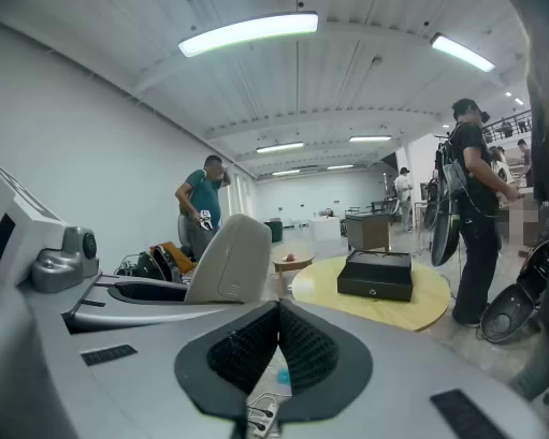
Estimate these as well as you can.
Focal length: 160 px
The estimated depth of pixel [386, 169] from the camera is 4.8 meters.
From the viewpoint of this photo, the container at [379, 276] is 0.5 meters away.
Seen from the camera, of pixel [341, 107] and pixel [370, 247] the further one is pixel [341, 107].
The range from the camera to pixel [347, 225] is 3.1 meters.
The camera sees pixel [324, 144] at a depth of 4.5 meters.
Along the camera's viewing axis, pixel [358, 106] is 2.7 meters out.
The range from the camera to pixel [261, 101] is 2.5 meters.
